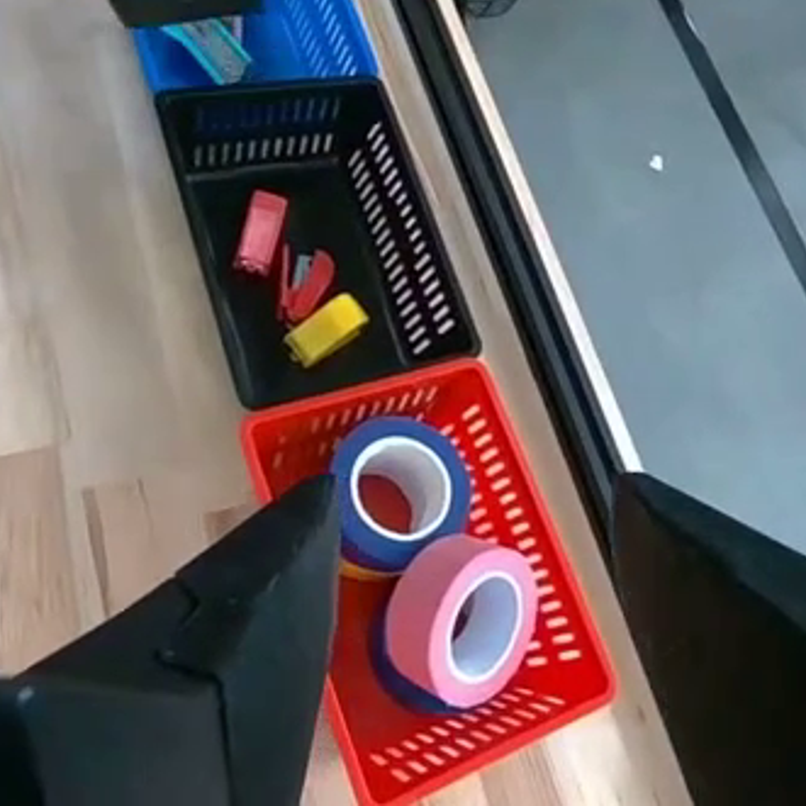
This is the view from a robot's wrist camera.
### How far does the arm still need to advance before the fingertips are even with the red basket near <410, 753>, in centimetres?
Approximately 14.2 centimetres.

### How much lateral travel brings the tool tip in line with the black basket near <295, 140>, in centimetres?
Left 6.9 centimetres.

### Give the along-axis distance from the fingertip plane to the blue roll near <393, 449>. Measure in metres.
Approximately 0.205 metres.

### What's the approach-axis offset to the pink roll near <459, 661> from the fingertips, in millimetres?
Approximately 147 millimetres.

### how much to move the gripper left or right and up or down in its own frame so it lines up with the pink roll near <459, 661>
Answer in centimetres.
Right 0.9 centimetres, down 15.6 centimetres.

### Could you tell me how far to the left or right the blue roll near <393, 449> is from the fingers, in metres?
Left 0.017 metres.

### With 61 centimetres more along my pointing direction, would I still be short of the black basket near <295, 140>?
No.

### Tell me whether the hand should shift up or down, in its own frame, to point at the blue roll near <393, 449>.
Down.

